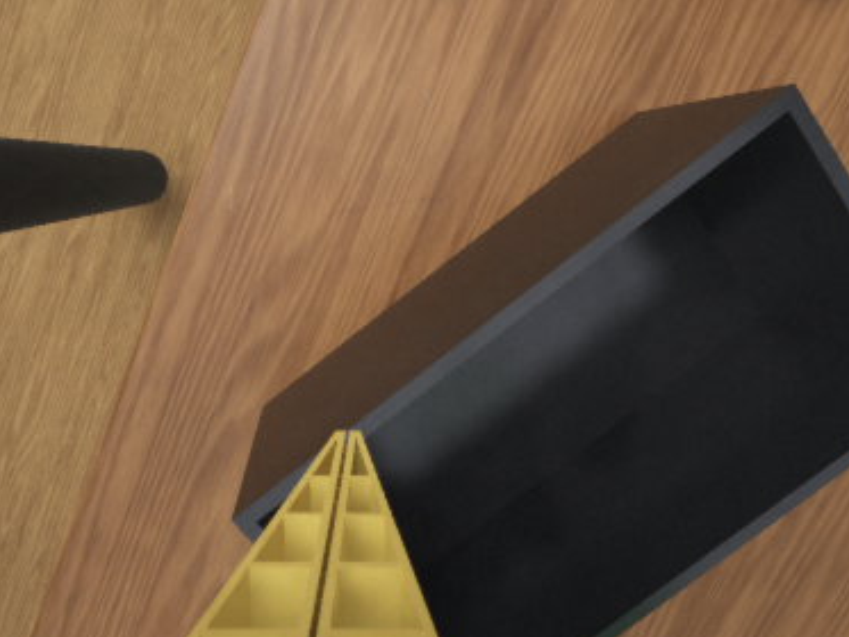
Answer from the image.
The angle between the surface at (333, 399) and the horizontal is 90°.
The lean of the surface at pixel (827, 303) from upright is 0°.
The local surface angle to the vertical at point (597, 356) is 90°.
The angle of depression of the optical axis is 74°.
